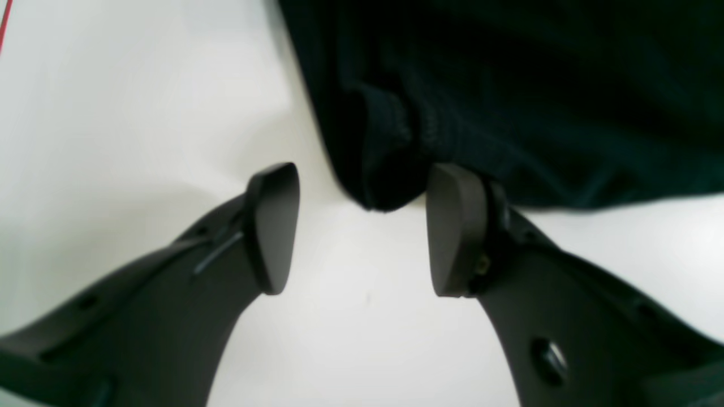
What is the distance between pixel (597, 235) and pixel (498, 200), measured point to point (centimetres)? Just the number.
10.1
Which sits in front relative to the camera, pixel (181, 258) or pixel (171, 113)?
pixel (181, 258)
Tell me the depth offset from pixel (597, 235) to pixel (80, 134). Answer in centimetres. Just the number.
4.0
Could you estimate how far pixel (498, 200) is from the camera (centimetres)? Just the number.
8.1
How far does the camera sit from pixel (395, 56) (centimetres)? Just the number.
15.5
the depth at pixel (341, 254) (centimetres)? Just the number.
16.0
